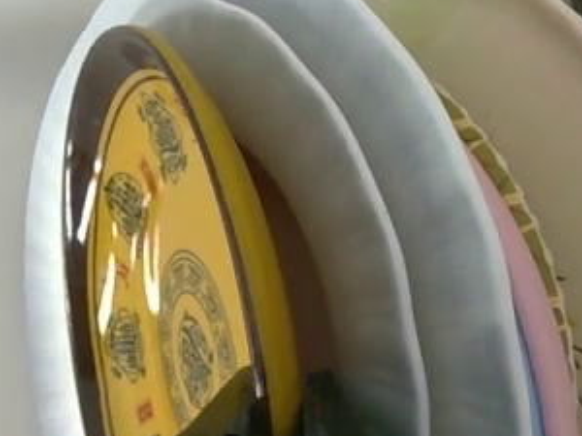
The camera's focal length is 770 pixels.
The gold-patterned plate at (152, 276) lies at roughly 20.3cm from the camera.
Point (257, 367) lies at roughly 12.3cm from the camera.
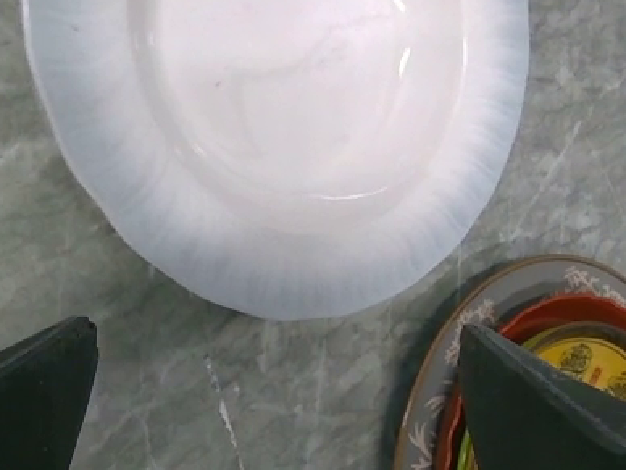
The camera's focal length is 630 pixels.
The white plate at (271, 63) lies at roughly 25.1cm from the camera.
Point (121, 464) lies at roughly 24.3cm from the camera.
